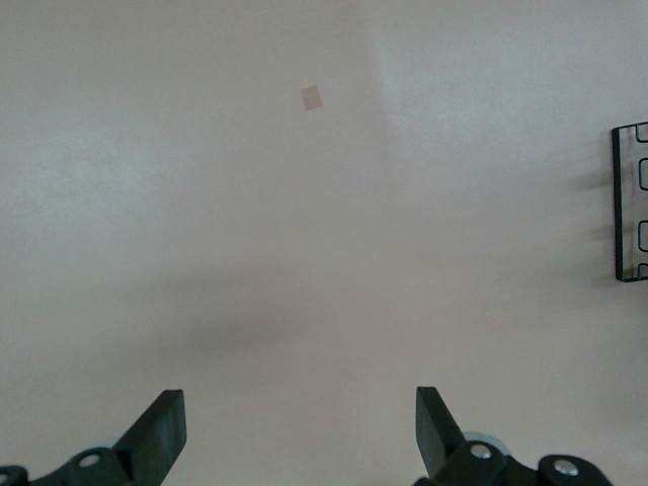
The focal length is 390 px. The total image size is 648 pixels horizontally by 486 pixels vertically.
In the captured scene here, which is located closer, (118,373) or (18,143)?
(18,143)

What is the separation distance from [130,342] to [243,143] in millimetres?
358

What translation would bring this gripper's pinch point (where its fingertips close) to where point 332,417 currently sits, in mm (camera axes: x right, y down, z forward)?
(19, 212, 465)

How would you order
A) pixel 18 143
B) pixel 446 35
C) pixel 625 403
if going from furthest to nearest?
pixel 625 403 > pixel 18 143 > pixel 446 35

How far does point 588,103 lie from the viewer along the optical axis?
540 millimetres

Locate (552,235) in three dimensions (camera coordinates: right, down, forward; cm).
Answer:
(33.1, -1.8, 57.2)

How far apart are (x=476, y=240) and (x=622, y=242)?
212mm

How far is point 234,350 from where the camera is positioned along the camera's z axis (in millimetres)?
612

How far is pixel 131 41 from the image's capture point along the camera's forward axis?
0.535 m

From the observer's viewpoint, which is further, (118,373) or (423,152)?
(118,373)

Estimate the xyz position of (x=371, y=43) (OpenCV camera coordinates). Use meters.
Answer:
(0.060, -0.278, 0.531)

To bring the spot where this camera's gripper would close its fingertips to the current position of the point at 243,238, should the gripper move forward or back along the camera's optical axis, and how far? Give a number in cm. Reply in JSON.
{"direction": "forward", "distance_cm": 41.7}

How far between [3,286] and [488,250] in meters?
0.739

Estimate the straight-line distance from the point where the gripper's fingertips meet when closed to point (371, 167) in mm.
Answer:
440

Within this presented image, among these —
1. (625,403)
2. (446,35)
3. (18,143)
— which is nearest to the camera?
(446,35)

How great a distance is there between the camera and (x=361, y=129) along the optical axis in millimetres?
551

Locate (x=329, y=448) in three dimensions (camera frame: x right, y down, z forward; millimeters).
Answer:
(4, 328, 639)

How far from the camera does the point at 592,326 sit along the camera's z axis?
0.595 m

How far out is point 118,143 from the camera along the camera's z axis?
56.0 centimetres

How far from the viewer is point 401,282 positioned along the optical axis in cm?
58.9

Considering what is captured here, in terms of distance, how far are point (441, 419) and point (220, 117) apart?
52.5 cm

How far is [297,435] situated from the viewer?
63.6 cm

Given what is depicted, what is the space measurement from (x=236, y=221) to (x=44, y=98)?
319 millimetres

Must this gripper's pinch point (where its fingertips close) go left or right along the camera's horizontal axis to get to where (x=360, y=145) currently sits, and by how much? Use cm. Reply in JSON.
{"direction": "right", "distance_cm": 5.8}

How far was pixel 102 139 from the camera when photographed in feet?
1.835

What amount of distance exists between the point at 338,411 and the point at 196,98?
0.519 metres

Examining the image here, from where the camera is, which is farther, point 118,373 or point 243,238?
point 118,373
